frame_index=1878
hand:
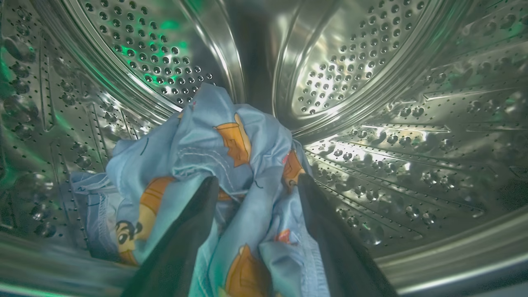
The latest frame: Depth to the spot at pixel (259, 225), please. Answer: I'd estimate 11.8 cm.
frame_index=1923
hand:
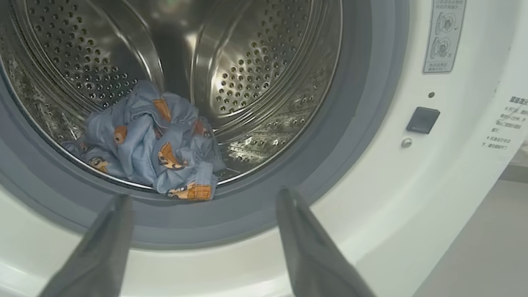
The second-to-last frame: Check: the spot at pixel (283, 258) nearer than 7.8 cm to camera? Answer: No.
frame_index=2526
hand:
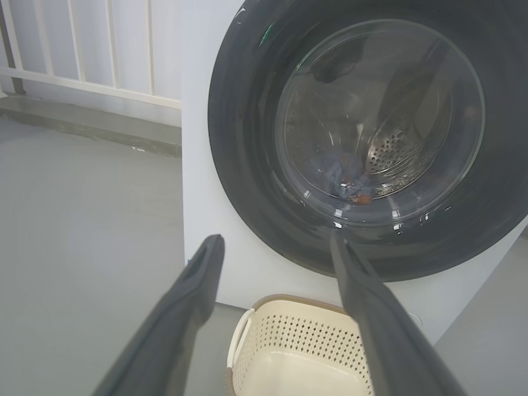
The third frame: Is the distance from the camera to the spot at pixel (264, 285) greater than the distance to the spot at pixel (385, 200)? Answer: Yes.
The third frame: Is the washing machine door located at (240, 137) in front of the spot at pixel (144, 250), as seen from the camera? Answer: Yes.
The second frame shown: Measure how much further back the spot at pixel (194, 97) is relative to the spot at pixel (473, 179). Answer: Approximately 26.2 cm.
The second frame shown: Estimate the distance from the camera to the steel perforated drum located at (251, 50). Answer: Its depth is about 59.4 cm.
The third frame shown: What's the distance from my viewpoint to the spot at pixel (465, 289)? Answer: Estimated at 47.4 cm.
